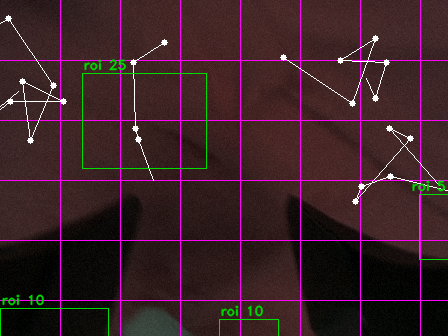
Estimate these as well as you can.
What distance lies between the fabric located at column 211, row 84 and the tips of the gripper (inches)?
roughly 4.0 inches
